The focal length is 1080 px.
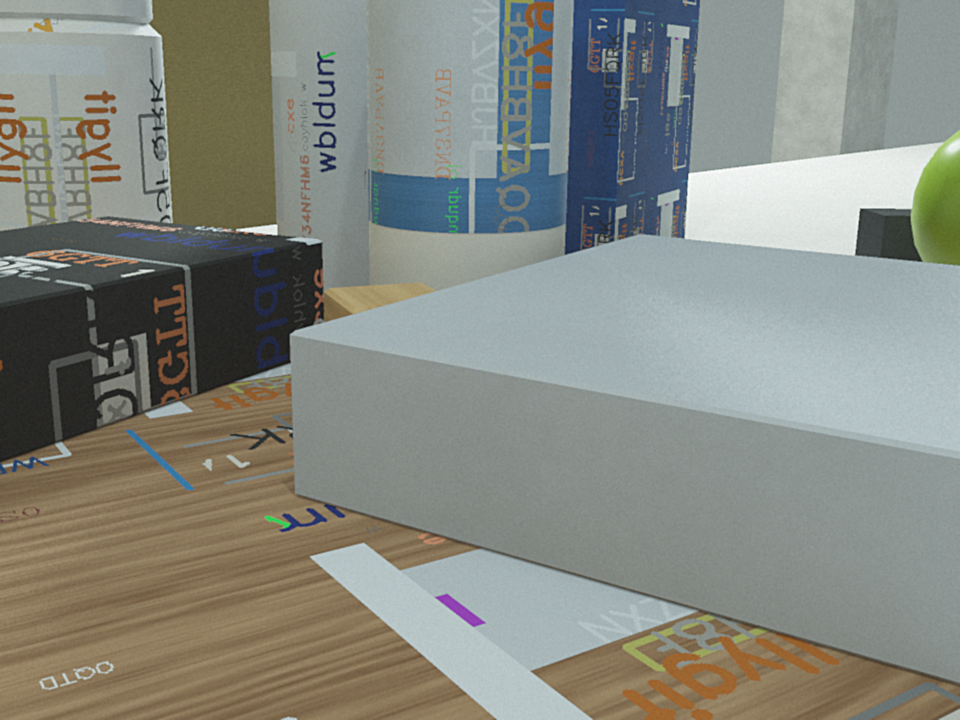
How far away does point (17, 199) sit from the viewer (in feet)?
1.38

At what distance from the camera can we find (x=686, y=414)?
6.63 inches

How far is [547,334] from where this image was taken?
210mm

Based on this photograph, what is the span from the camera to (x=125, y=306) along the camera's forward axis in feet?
0.85

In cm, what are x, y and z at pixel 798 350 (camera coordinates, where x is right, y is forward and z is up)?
(5.9, 20.1, 0.2)

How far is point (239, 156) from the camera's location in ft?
15.75

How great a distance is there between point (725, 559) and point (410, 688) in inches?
2.11

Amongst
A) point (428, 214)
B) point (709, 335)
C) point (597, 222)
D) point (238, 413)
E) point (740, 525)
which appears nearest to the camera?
point (740, 525)

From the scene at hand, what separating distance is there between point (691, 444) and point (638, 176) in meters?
0.32

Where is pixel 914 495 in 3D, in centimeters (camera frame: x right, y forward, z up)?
(6.1, 15.2, -1.9)

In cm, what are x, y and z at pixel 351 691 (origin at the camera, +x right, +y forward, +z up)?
(-1.8, 15.1, -4.6)

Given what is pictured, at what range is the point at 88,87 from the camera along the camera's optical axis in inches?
16.36

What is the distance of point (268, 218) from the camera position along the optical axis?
16.768 ft

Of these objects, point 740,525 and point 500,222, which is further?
point 500,222

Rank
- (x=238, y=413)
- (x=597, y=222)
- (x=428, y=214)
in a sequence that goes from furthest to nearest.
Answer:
(x=597, y=222) → (x=428, y=214) → (x=238, y=413)

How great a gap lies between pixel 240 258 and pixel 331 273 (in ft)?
0.27

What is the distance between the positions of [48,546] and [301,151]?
20.4 cm

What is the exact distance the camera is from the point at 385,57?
299 mm

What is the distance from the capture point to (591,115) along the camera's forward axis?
450 millimetres

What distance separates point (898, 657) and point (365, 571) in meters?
0.09
